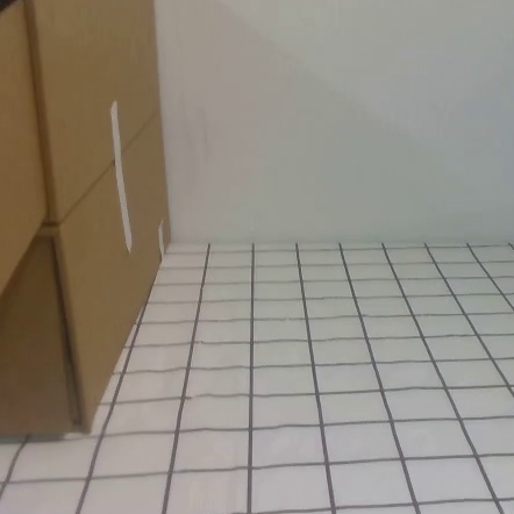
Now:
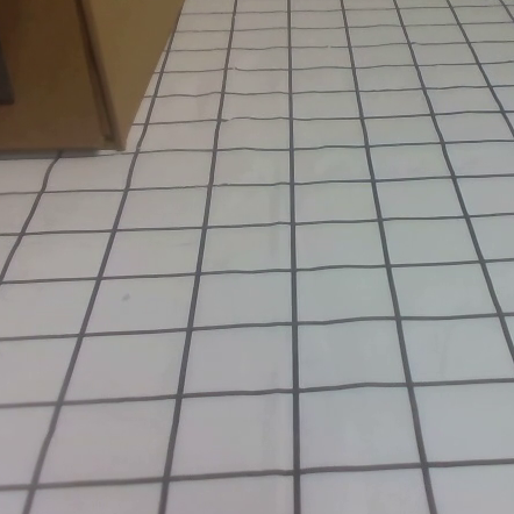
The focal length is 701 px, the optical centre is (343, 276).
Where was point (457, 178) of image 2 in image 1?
[406, 460]
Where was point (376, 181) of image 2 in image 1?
[329, 464]
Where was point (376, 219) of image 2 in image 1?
[329, 507]
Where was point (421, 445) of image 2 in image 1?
out of view
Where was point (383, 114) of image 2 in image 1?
[337, 390]
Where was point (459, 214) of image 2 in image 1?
[409, 501]
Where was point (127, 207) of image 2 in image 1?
[88, 499]
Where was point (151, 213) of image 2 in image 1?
[111, 505]
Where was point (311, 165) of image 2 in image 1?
[268, 447]
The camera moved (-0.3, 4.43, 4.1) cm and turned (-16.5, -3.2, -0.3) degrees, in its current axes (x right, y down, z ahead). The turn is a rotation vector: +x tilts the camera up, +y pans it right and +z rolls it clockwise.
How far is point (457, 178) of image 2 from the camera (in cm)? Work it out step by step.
Match in image 1: (406, 460)
Lens distortion: small
Without the rotation = (406, 460) rotated by (16.5, 3.2, 0.3) degrees = (443, 255)
Shift in y = 255 − 178 = 77 px
Pixels from centre = 255 − 276 = -21 px
Depth = (focal length × move down − pixels from centre × move ahead) ÷ shift = (701 × 4.43 − (-21) × 4.1) ÷ 77 = (3105.43 − (-86.1)) ÷ 77 = 3191.53 ÷ 77 = 41.4 cm
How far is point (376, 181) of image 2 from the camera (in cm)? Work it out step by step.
Match in image 1: (329, 464)
Lens distortion: small
Without the rotation = (329, 464) rotated by (16.5, 3.2, 0.3) degrees = (368, 258)
Shift in y = 258 − 181 = 77 px
Pixels from centre = 258 − 276 = -18 px
Depth = (focal length × move down − pixels from centre × move ahead) ÷ shift = (701 × 4.43 − (-18) × 4.1) ÷ 77 = (3105.43 − (-73.8)) ÷ 77 = 3179.23 ÷ 77 = 41.3 cm
